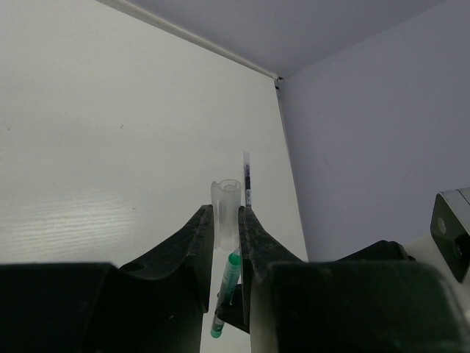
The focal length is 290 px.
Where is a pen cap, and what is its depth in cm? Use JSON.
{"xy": [225, 193], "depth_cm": 14.9}
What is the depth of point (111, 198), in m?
0.376
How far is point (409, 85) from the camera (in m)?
0.624
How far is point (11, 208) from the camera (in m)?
0.293
